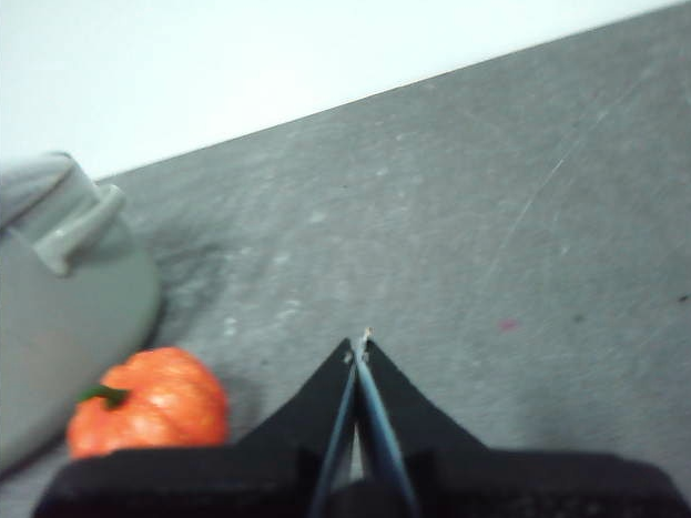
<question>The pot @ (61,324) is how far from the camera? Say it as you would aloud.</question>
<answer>Thirty-two centimetres.</answer>
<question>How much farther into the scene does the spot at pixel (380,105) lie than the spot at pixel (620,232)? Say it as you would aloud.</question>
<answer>Thirty-seven centimetres.</answer>
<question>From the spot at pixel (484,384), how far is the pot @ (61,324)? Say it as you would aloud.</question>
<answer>Twenty-six centimetres.</answer>
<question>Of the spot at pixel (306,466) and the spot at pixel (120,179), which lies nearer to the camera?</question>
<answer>The spot at pixel (306,466).</answer>
